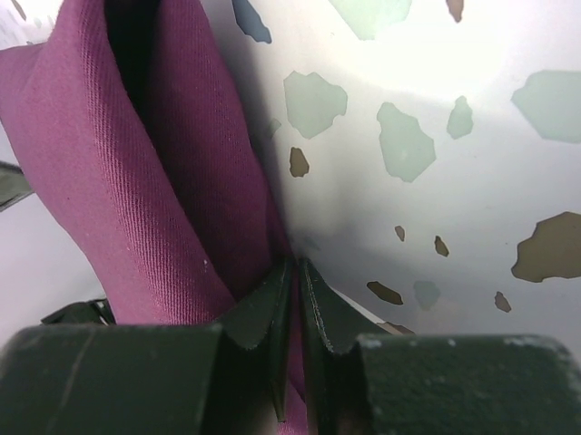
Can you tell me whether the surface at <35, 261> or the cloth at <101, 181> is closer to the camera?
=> the cloth at <101, 181>
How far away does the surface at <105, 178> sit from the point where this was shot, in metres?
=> about 0.09 m
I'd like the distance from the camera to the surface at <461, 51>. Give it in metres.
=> about 0.06 m
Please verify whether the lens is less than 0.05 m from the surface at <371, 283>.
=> nope
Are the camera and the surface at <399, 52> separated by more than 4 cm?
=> yep
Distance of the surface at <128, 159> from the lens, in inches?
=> about 3 in
